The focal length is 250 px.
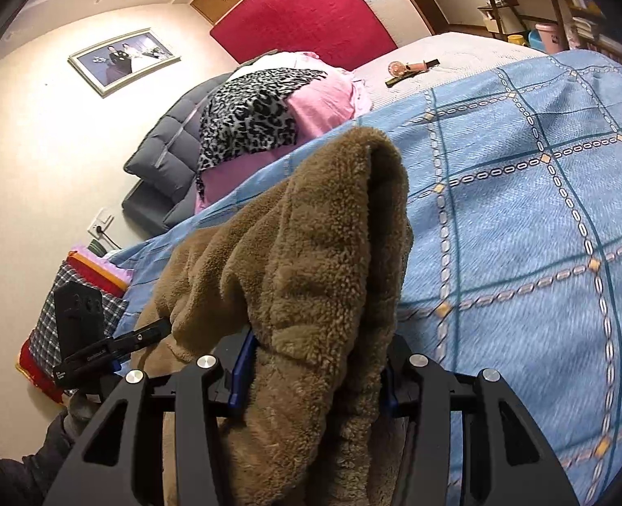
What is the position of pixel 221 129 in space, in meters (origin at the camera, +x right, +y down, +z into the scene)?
(-0.347, -0.478, 0.842)

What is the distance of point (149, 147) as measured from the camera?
1124 mm

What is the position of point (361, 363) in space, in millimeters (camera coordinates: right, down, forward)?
(15, 33, 69)

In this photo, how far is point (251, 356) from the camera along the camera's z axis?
8.5 centimetres

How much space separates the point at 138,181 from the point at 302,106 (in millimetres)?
1147

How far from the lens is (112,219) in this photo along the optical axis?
42.73 inches

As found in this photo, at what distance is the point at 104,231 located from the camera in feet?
3.384

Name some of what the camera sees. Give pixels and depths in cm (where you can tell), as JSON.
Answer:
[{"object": "red headboard", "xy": [305, 19]}, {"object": "grey pillow", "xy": [162, 158], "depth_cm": 117.4}, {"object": "pants", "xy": [321, 244], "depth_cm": 6.8}]

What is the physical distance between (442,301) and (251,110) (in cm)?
85.8

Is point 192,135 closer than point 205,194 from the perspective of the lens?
No

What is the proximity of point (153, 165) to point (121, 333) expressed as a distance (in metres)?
0.962

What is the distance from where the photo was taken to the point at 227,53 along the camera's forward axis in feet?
7.889

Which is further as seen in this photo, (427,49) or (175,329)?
(427,49)

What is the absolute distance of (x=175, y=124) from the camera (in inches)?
51.42

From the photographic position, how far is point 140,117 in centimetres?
132.7

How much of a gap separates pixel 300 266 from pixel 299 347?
22 mm

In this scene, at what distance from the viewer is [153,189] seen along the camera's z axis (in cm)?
123.7

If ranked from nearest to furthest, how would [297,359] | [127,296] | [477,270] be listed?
[297,359] < [477,270] < [127,296]
